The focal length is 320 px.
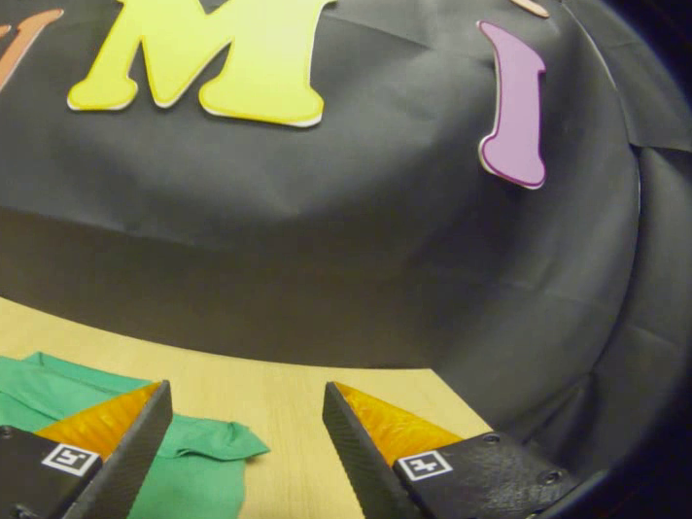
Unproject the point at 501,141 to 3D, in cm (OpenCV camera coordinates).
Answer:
(23.2, -17.6, 36.8)

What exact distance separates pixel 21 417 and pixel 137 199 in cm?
30.0

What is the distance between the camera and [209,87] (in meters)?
0.288

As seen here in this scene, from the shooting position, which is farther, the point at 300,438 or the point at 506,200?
the point at 506,200

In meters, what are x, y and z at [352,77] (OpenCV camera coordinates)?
(0.026, -0.252, 0.327)

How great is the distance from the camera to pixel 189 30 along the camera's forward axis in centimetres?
26.7

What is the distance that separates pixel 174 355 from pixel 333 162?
1.107 feet

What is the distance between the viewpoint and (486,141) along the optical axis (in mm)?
365

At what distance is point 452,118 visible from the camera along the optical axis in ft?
1.162

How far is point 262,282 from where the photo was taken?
351 mm

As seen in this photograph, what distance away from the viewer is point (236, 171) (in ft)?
1.017

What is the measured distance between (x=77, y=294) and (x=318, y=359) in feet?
1.145

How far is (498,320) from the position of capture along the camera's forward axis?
459mm

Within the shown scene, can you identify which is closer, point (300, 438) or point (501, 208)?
point (300, 438)

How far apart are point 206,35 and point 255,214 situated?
0.289 meters

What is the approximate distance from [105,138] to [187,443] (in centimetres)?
39.4

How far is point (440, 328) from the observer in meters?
0.447

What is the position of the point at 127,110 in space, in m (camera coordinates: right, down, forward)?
(-0.246, -0.210, 0.264)

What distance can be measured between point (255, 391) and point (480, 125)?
48.1 centimetres

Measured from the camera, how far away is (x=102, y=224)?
276mm
